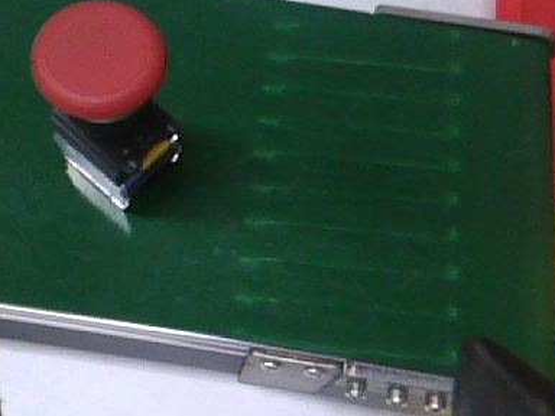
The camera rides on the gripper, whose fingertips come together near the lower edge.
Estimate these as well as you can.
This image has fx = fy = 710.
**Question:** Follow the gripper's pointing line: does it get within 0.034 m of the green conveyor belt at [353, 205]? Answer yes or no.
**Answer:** no

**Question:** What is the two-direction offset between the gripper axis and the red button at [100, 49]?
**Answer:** 4.0 cm to the left, 4.0 cm up

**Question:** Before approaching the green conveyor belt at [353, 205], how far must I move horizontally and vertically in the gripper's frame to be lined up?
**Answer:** 4.5 cm to the right, 2.5 cm down

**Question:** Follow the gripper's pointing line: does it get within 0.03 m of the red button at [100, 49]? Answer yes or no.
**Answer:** no

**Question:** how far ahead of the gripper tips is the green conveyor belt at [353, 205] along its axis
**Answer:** 15.6 cm

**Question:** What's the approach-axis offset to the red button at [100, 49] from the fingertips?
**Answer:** 10.9 cm

